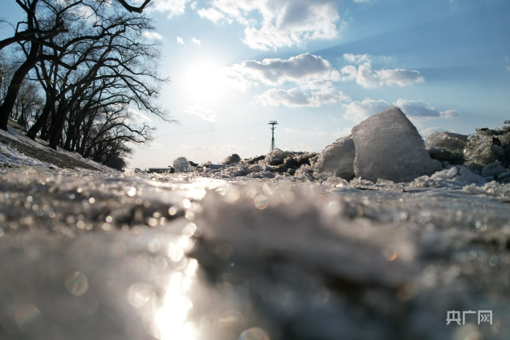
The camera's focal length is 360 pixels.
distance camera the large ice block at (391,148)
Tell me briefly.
Roughly 2.89 meters from the viewpoint.

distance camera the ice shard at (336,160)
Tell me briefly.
Roughly 3.47 meters from the viewpoint.

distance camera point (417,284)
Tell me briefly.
Roughly 0.60 meters from the viewpoint.

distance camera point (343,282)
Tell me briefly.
Roughly 0.61 meters from the viewpoint.

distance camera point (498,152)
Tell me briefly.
Roughly 2.86 meters from the viewpoint.

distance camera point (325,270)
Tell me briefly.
Roughly 0.63 meters from the viewpoint.

